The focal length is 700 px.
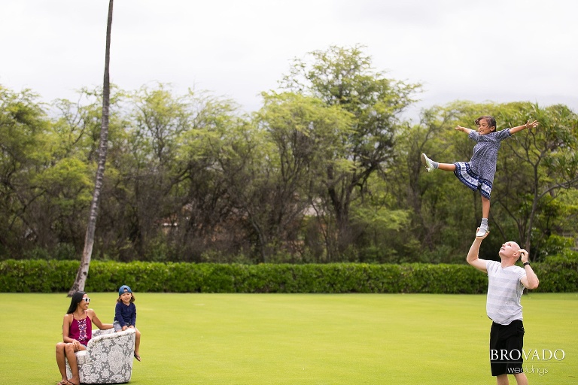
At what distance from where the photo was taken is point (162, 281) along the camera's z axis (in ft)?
93.5

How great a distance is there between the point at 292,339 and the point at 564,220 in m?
24.8

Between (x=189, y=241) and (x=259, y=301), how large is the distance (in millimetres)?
11540

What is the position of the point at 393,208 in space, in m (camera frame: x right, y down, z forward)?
(6.18, 0.96, 41.59)

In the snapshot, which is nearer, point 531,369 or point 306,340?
point 531,369

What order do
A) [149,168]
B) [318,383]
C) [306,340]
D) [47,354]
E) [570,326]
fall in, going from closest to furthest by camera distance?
[318,383] < [47,354] < [306,340] < [570,326] < [149,168]

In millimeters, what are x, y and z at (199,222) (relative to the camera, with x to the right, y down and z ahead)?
(-4681, 1600, 36844)

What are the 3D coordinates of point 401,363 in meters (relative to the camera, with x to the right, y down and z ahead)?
(1.78, 2.70, 11.09)

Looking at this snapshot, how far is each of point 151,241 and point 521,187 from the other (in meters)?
19.1

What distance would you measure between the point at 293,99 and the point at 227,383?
1059 inches

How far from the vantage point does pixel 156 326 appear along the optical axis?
52.9ft

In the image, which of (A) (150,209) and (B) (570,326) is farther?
(A) (150,209)

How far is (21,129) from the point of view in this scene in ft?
100

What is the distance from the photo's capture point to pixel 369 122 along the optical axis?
39062 mm

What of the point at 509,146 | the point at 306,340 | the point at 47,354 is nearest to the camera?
the point at 47,354

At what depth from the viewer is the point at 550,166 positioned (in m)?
27.0

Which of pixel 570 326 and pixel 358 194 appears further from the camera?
pixel 358 194

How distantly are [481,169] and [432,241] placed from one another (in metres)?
32.4

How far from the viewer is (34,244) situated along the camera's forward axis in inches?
1276

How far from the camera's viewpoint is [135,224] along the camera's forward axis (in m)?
35.6

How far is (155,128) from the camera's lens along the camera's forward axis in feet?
119

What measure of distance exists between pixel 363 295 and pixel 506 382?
856 inches

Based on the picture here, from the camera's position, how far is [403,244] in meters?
38.9
